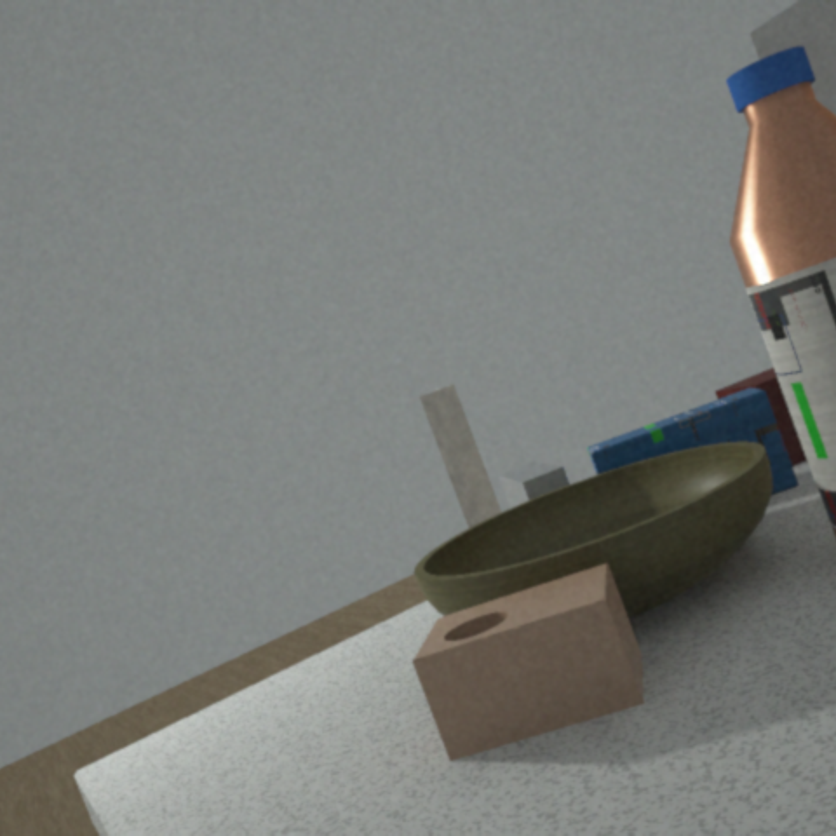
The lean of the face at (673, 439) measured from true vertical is 0 degrees.
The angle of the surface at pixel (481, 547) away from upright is 11 degrees.
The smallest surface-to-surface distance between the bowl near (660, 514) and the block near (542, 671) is 0.7 cm.
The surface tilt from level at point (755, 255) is 90 degrees.
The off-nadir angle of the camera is 88 degrees.
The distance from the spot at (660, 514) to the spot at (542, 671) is 8.8 cm.
